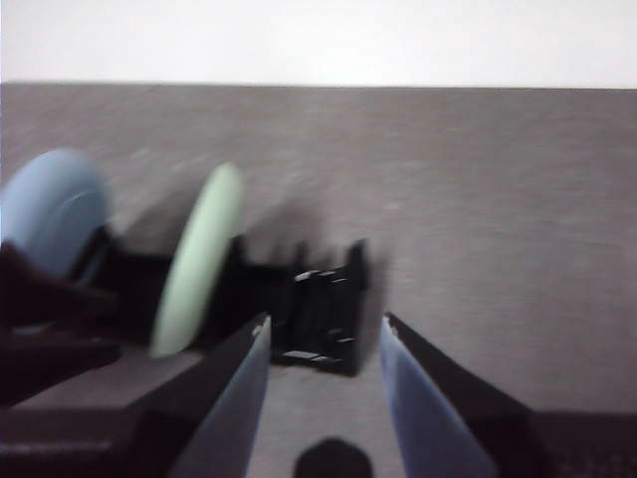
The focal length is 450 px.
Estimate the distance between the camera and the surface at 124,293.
Looks like 53.1 cm.
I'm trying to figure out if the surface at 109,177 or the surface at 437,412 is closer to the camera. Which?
the surface at 437,412
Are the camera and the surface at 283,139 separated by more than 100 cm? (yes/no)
No
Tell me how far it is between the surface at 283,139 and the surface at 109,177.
Around 26.8 cm, point to point.
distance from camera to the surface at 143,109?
I'd say 79.2 cm.
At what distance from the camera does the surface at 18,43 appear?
82.7 cm or so.
